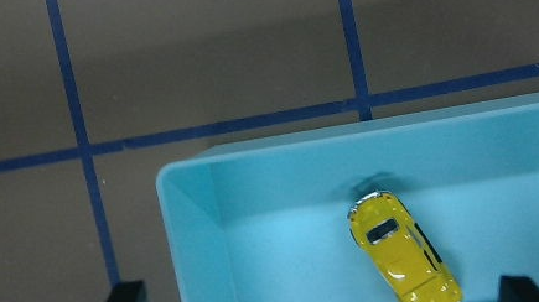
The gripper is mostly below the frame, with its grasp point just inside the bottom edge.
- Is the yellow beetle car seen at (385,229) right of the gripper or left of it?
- Right
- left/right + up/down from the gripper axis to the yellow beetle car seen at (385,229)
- Right: 2.7 inches / down: 2.9 inches
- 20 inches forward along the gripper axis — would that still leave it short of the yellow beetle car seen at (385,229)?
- No
